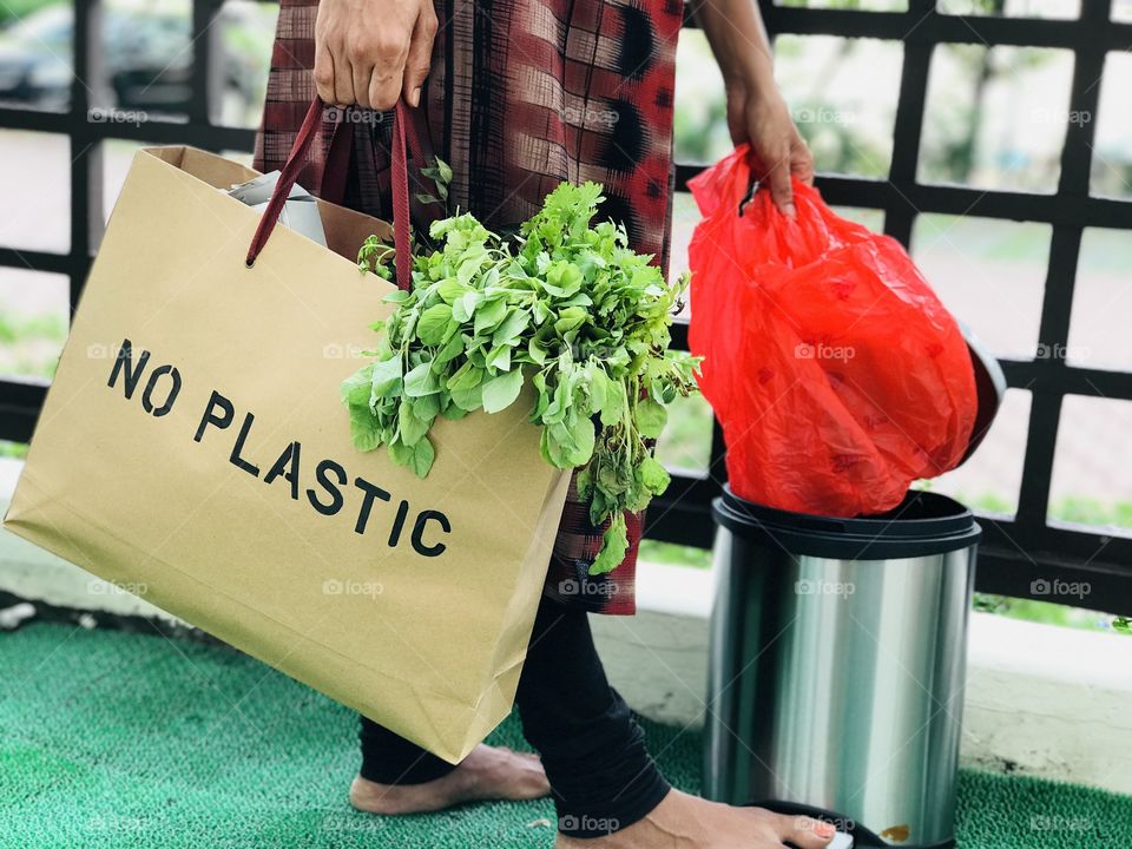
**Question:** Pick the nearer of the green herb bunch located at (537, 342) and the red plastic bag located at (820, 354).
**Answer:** Looks like the green herb bunch.

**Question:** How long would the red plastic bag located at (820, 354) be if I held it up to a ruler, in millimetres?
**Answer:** 322 mm.

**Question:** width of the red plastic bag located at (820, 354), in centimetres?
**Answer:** roughly 20.7 cm

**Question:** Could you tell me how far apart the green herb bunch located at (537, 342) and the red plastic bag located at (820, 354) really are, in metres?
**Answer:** Close to 0.372 m.

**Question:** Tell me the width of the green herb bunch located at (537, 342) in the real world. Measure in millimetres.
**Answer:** 242 mm, roughly.

